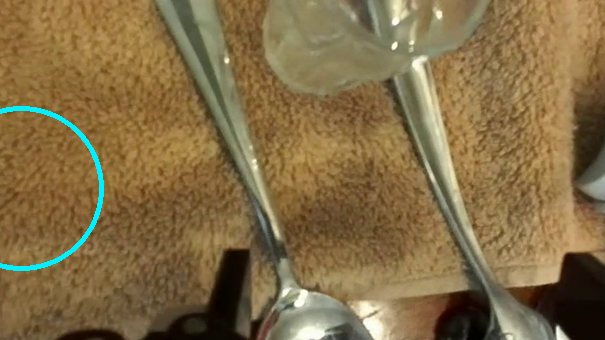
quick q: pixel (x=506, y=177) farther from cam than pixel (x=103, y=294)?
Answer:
yes
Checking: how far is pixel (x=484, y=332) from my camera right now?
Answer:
approximately 8 inches
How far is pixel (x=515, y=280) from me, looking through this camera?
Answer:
approximately 8 inches
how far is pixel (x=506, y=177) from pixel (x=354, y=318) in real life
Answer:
approximately 3 inches
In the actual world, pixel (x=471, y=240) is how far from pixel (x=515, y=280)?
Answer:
approximately 1 inch
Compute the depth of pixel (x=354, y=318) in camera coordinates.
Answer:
approximately 8 inches
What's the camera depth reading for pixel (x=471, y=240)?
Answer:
approximately 8 inches
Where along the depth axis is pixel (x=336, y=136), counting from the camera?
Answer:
approximately 8 inches
